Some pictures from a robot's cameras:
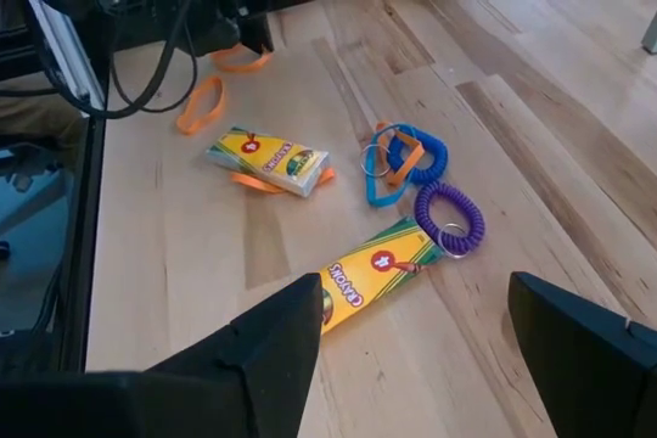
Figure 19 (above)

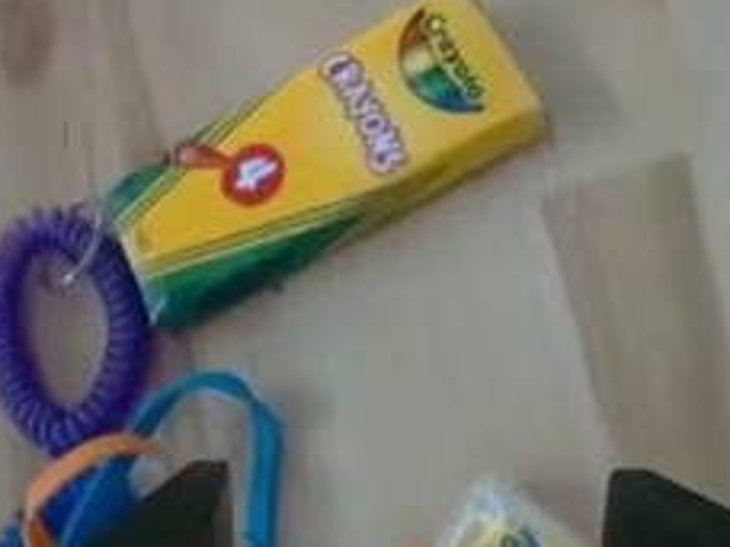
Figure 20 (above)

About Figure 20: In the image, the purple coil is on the left.
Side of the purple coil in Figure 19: right.
